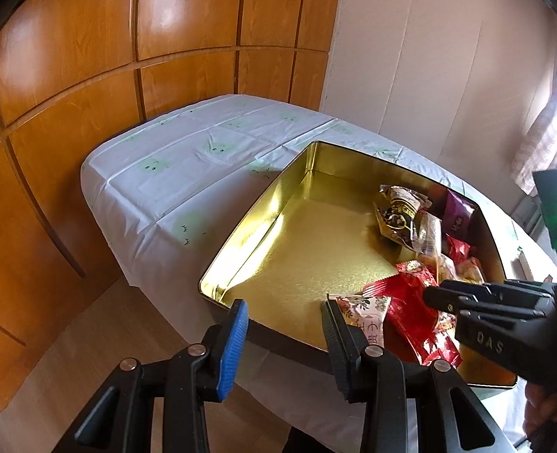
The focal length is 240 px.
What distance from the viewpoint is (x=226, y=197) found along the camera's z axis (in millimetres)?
286

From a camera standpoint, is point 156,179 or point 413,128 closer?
point 156,179

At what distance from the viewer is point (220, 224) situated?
0.823ft

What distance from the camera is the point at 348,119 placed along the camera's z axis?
1.327 metres

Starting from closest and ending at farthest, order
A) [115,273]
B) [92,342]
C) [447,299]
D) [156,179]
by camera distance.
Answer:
1. [447,299]
2. [156,179]
3. [92,342]
4. [115,273]

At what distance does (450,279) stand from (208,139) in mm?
435

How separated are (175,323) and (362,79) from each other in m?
1.452

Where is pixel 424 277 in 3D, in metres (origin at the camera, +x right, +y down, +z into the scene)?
(0.136, 0.045, 0.184)

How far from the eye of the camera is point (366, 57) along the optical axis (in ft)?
3.342

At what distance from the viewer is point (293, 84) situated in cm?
103.4

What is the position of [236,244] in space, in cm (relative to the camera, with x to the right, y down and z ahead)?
(-3.5, 1.5, 19.1)

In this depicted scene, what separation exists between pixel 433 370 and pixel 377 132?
1463mm

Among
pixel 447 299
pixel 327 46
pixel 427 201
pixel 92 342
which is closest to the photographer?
pixel 447 299

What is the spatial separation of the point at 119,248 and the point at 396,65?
4.687 ft

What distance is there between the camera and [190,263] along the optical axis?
0.694 ft

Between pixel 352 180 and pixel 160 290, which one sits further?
pixel 352 180

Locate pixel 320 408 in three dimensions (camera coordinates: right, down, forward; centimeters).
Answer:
(3.2, 13.5, 13.6)

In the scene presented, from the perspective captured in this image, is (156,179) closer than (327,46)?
Yes

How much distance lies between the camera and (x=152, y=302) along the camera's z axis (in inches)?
8.63

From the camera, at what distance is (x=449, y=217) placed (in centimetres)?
26.3

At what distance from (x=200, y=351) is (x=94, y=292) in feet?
2.837

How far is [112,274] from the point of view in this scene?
687 millimetres

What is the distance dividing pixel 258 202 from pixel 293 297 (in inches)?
3.50
